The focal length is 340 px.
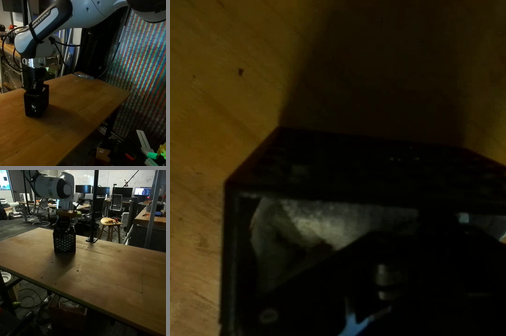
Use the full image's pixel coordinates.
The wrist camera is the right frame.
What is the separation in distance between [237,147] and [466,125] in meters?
0.160

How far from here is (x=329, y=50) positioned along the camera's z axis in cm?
22.3

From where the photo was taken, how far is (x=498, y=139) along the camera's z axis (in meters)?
0.244

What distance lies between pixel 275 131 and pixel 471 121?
0.137 meters

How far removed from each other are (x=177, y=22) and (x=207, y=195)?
0.109m

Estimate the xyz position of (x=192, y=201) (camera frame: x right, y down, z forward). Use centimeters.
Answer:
(-9.8, 2.3, 24.3)

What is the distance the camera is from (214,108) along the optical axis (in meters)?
0.228

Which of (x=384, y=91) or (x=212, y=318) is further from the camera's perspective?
(x=212, y=318)

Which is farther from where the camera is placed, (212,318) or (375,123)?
(212,318)

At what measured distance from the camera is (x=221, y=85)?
0.739 feet

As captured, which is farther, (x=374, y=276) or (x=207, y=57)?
(x=207, y=57)

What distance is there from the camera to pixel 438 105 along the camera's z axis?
235 mm

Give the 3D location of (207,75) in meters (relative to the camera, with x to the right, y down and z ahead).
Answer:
(-0.081, -0.058, 0.223)

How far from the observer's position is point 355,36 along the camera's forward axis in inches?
8.72

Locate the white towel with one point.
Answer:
[339,219]

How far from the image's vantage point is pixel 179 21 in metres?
0.215

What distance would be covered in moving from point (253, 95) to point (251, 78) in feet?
0.034

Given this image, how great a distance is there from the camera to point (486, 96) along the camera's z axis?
9.26 inches
